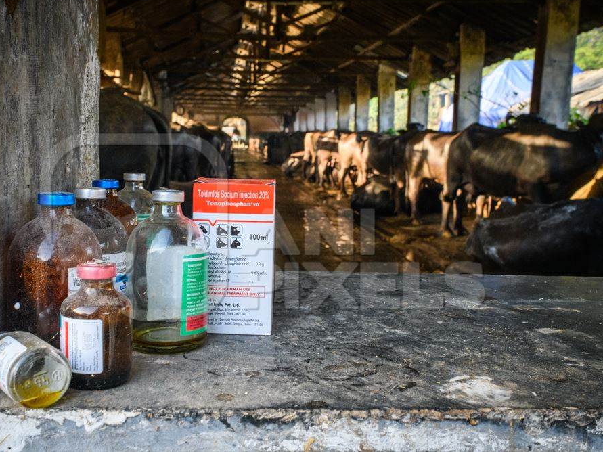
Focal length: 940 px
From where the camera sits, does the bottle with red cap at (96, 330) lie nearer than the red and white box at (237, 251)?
Yes.
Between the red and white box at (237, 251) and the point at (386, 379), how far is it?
136 mm.
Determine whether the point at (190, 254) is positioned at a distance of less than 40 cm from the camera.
No.
